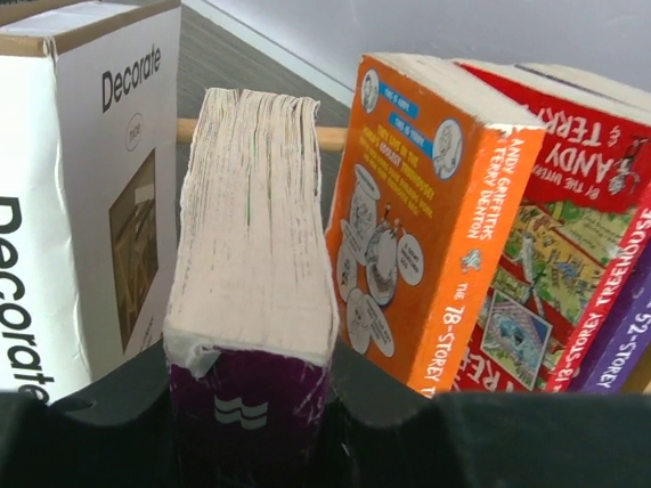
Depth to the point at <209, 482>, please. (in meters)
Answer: 0.084 meters
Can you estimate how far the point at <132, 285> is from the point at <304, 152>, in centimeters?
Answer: 14.9 centimeters
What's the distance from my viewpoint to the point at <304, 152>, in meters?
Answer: 0.116 meters
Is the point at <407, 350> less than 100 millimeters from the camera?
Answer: no
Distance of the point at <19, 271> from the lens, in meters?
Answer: 0.140 meters
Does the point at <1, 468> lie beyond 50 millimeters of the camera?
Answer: no
